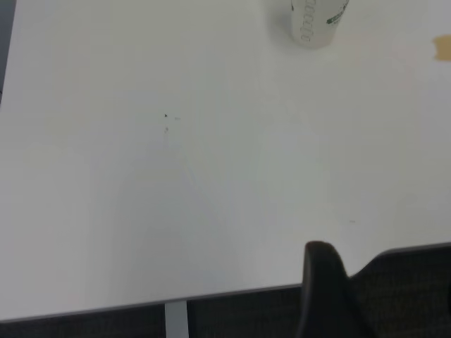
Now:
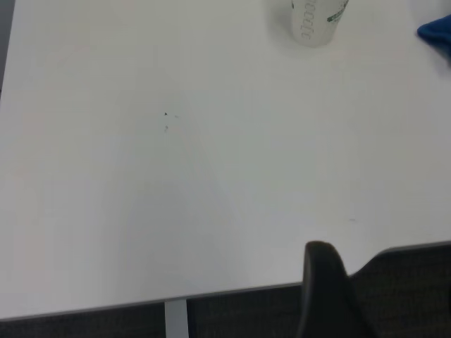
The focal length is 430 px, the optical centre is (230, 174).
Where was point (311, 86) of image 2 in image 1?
[312, 87]
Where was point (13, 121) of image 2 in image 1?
[14, 123]
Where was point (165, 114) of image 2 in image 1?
[166, 116]
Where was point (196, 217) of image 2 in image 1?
[197, 218]
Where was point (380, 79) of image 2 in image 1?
[380, 81]
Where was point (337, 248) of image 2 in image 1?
[337, 248]
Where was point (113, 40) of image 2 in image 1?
[114, 42]
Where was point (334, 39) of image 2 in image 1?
[334, 40]
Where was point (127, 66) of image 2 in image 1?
[127, 68]
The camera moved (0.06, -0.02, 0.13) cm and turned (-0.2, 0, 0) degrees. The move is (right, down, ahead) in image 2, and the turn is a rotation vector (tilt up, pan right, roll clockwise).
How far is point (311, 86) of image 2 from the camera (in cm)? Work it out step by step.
Match in image 1: (312, 87)
Lens distortion: small
Without the rotation = (312, 87) rotated by (0.2, 0, 0) degrees = (312, 85)
Shift in x = 312 - 311 = 1 px, too small to triangulate
Depth by eye ≈ 58.9 cm
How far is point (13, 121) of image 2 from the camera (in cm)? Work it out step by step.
Match in image 1: (14, 123)
Lens distortion: small
Without the rotation = (14, 123) rotated by (0.2, 0, 0) degrees = (14, 121)
Shift in x = 14 - 13 = 1 px, too small to triangulate
Depth by eye ≈ 57.9 cm
